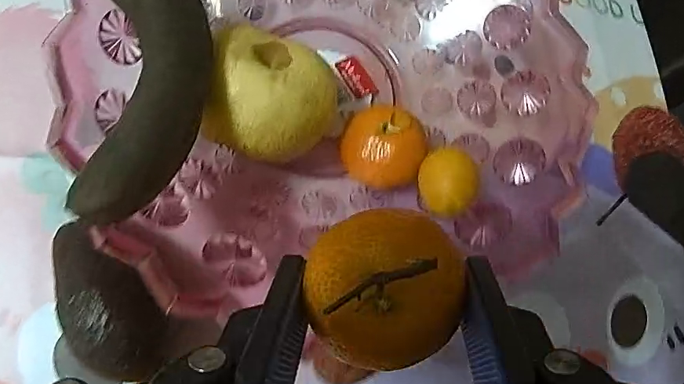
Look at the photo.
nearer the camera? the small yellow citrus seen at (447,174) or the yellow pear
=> yellow pear
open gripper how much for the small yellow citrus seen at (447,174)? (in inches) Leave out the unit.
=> 1.2
